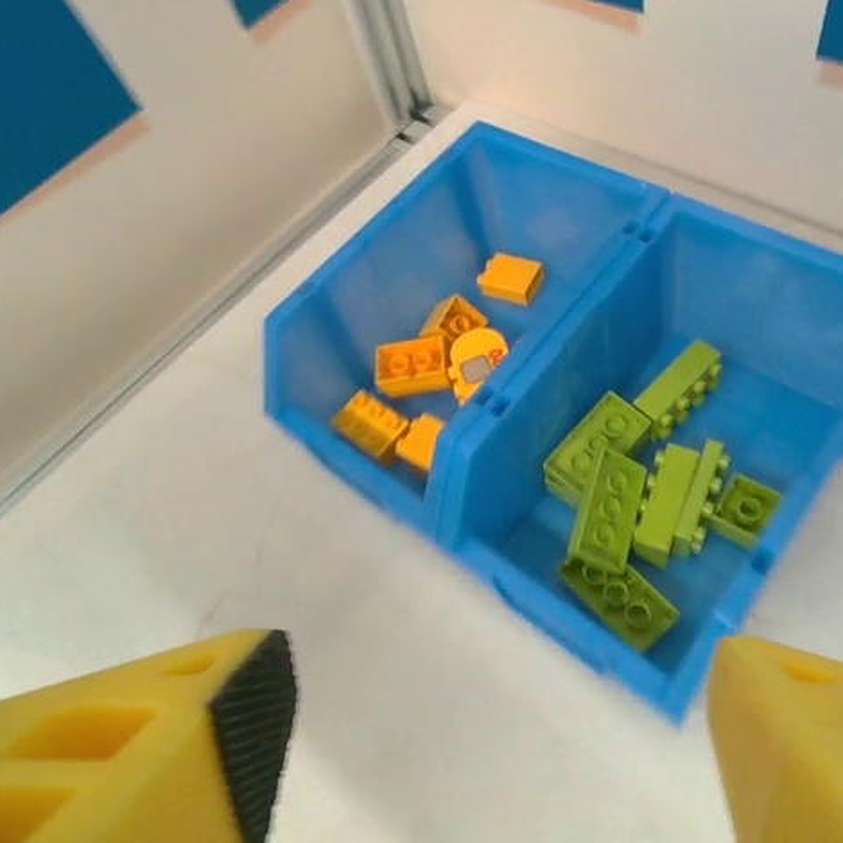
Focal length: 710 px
Prompt: Assuming grippers parked at each side edge of the image and the closer one picks things up, will the left gripper pick up the lime green lego located at <626, 601>?
Response: no

Prompt: From the point of view of a person staring straight into this camera, is the lime green lego located at <626, 601> toward their right or left?
Response: left

